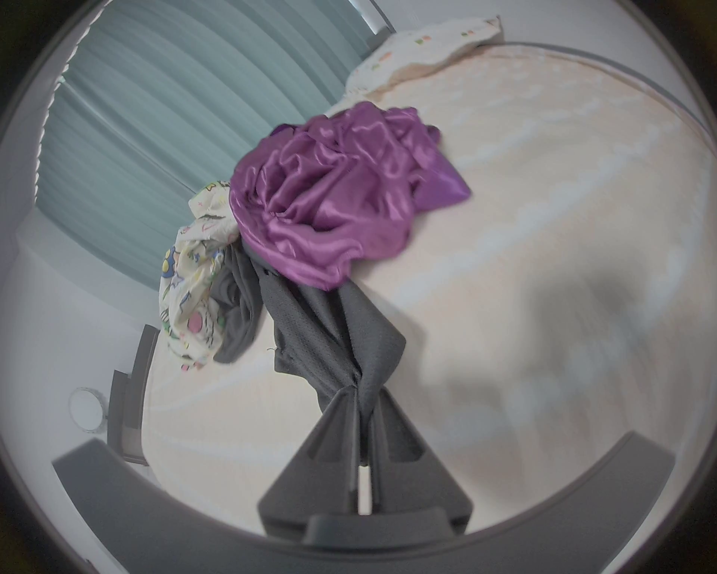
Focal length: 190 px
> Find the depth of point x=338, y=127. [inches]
Its depth is about 5.8 in.
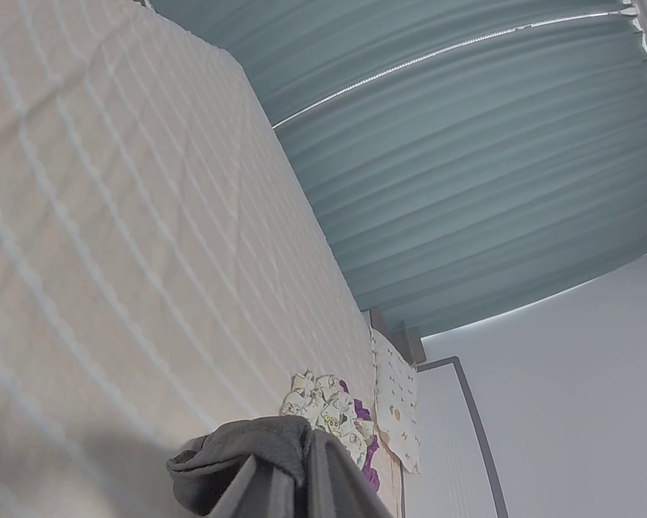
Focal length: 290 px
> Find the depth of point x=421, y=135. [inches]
Its depth is about 60.8 in.
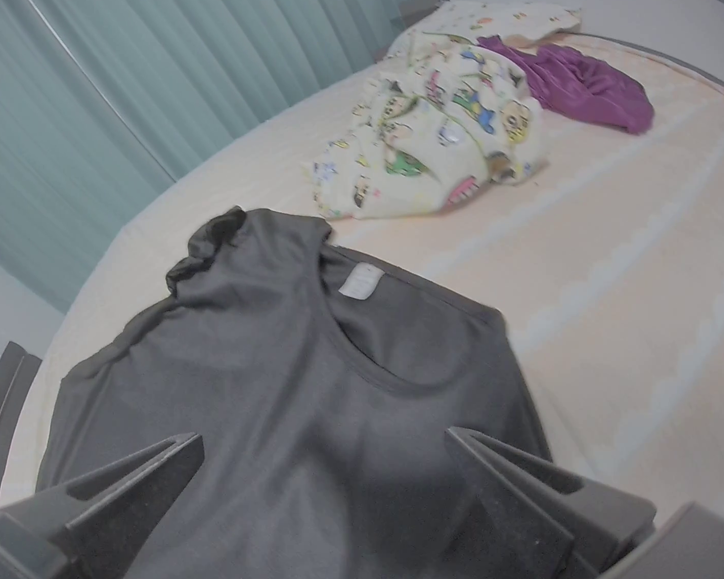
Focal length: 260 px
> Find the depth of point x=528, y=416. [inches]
Its depth is about 4.3 in.
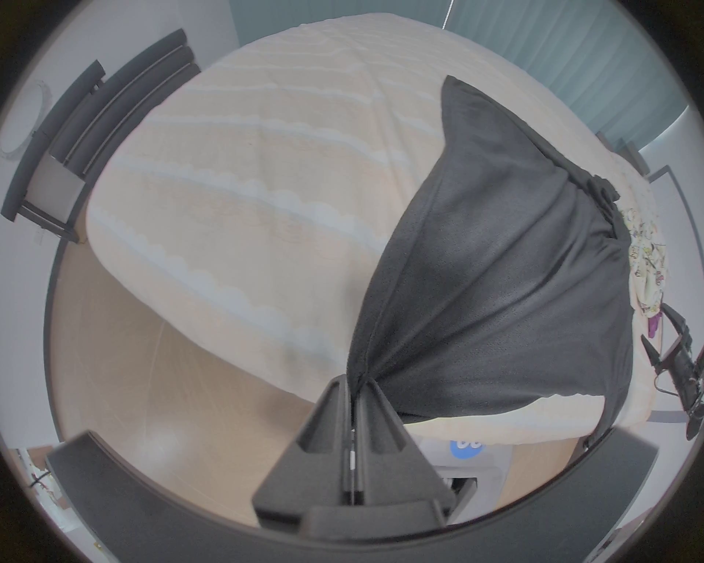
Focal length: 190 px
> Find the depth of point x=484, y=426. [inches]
Its depth is about 4.2 in.
